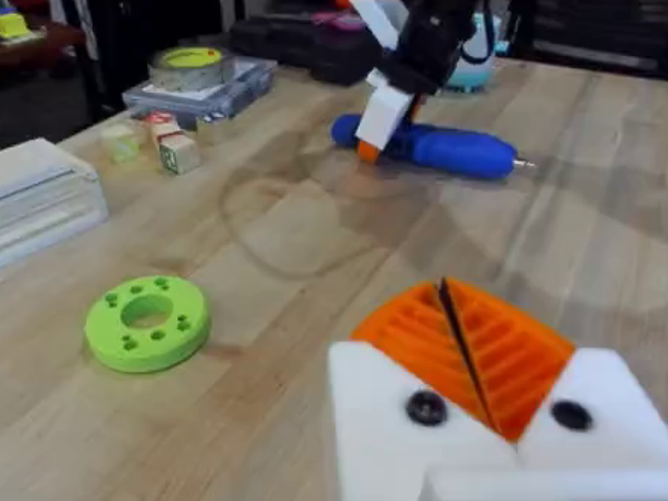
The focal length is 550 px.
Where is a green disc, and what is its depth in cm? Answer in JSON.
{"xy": [148, 321], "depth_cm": 41.9}
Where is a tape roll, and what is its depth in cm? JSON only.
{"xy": [187, 69], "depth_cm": 69.6}
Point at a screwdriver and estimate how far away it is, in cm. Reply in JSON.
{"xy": [465, 152], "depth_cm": 56.6}
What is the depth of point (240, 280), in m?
0.462
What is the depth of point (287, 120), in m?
0.717
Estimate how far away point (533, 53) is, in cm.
162.0
